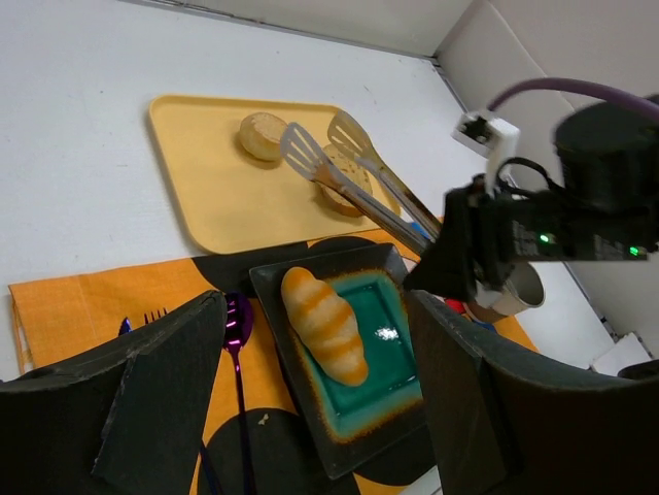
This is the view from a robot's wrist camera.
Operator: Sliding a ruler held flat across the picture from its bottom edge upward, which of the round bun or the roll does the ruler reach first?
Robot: the roll
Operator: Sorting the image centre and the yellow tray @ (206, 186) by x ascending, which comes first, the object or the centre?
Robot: the object
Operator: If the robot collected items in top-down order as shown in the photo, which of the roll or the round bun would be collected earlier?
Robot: the round bun
